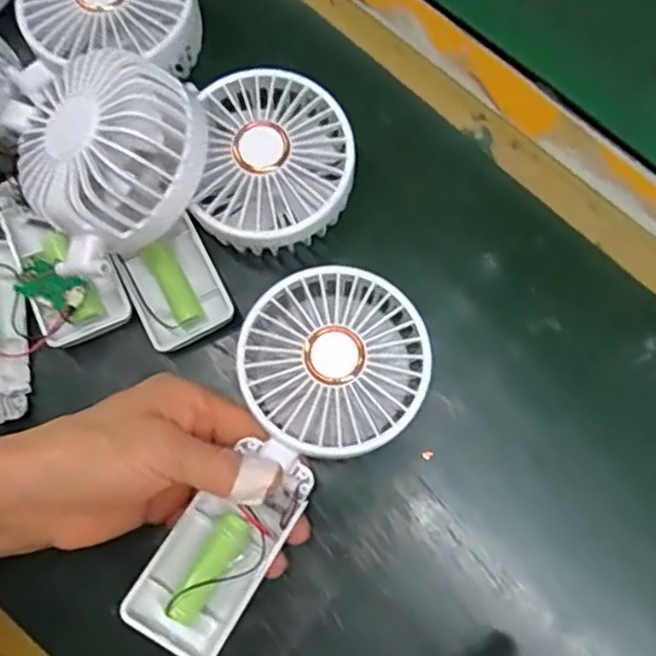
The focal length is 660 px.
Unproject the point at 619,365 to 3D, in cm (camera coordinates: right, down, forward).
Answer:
(15.0, 1.9, 33.5)

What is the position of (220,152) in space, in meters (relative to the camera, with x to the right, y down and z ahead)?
(-0.051, -0.083, 0.322)

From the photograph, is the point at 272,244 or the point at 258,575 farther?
the point at 272,244

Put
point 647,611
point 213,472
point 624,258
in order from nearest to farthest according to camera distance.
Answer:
1. point 213,472
2. point 647,611
3. point 624,258

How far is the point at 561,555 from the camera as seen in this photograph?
0.321 meters

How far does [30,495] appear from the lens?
259 millimetres

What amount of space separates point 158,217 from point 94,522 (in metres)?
0.135

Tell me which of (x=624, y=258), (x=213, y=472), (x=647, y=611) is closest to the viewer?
(x=213, y=472)

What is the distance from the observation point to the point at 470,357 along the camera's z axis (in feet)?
1.108

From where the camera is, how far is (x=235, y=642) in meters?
0.312

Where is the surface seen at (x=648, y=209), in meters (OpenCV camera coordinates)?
(0.172, -0.063, 0.352)

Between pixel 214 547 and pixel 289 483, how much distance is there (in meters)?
0.043

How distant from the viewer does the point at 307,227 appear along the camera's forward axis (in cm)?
31.8

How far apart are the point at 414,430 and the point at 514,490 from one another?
0.195ft

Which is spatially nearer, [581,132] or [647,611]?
[647,611]

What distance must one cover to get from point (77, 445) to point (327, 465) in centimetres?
11.8

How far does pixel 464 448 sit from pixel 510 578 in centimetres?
6.7

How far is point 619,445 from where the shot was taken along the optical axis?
32.8 cm

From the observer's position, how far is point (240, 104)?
1.148 feet

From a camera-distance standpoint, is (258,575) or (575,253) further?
(575,253)

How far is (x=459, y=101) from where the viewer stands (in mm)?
365

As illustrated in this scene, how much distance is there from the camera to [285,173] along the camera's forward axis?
12.67 inches

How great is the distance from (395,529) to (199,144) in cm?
20.5
